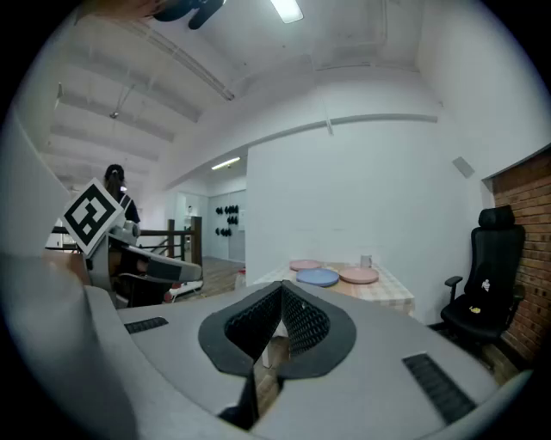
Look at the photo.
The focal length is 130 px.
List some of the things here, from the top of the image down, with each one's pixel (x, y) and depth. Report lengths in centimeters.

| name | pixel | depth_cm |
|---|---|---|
| glass cup | [366, 260] | 82.7 |
| pink plate | [297, 265] | 98.6 |
| pink plate | [353, 275] | 71.5 |
| blue plate | [319, 277] | 70.1 |

